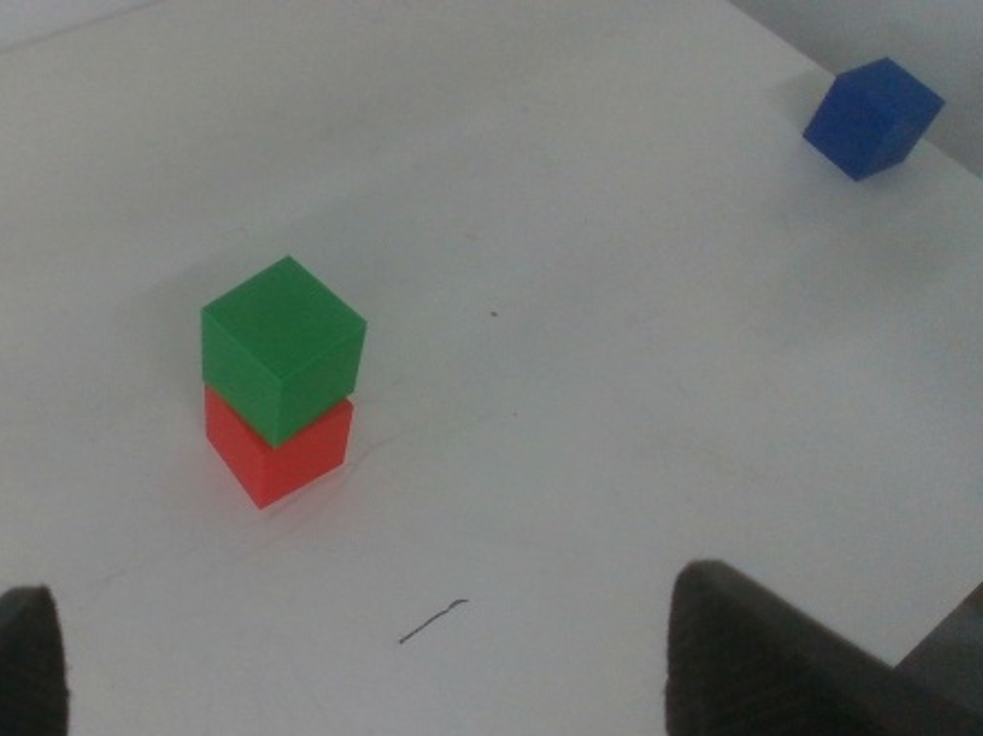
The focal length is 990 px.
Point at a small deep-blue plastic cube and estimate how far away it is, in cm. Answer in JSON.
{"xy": [878, 110], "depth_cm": 62.3}
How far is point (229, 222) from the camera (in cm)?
60.3
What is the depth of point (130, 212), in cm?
60.4
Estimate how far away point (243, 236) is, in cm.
59.7
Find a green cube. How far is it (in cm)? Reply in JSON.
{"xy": [282, 330], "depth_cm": 41.4}
